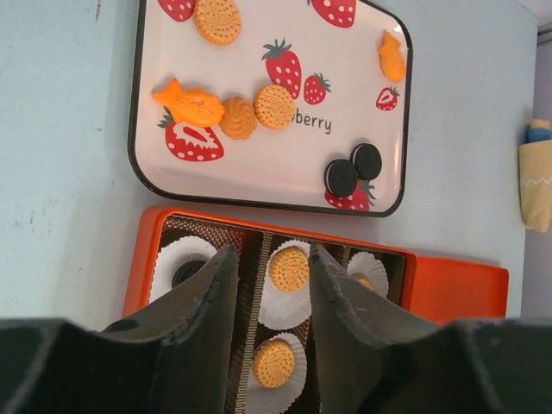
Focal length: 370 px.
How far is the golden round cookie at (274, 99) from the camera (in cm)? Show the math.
Physical size: about 4.6 cm
Endpoints: (274, 84), (274, 128)
Size in the image = 128 - 84 = 44 px
Distance = focal length * physical size / size in the image = 370 * 4.6 / 44 = 38.7 cm
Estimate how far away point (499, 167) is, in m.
0.66
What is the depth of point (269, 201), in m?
0.40
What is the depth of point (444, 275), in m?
0.58
